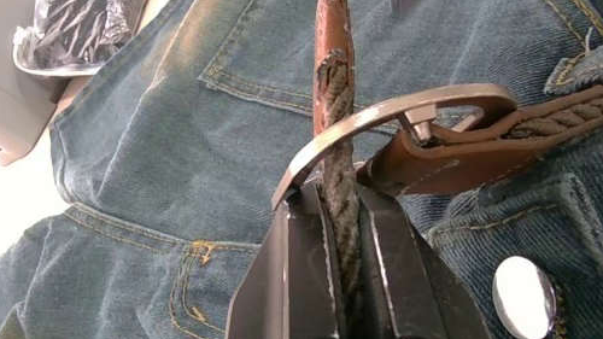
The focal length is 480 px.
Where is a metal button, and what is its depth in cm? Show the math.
Pixel: (525, 294)
Endpoints: (493, 299), (555, 299)
Apparent size = 555 - 493 = 62 px
Real size: about 1.2 cm
Distance from the camera = focal length * real size / apparent size = 480 * 1.2 / 62 = 9.3 cm
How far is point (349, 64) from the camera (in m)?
0.088
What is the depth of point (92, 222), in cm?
27.3
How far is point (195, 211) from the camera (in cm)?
22.7
